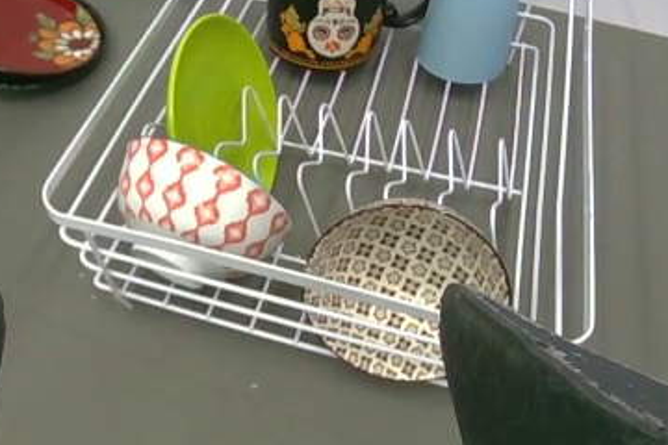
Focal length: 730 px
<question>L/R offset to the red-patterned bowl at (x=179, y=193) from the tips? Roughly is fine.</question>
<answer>left 1 inch</answer>
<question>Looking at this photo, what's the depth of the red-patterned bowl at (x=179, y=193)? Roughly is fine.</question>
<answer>~16 inches</answer>
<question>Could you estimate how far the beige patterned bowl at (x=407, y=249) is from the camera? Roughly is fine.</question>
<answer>~16 inches</answer>
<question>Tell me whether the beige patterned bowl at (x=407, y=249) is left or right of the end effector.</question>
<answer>right</answer>
